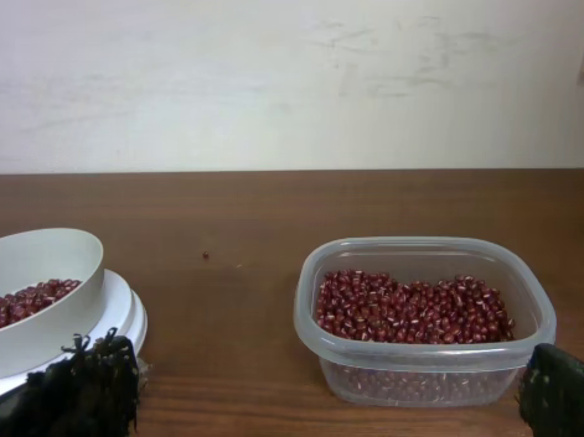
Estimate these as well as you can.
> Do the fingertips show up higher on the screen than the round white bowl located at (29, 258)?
no
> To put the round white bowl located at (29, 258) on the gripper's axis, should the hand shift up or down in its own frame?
down
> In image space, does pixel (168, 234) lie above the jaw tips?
yes
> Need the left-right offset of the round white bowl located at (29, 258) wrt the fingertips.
9.7 inches left
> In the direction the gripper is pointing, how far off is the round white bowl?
roughly 7.9 inches
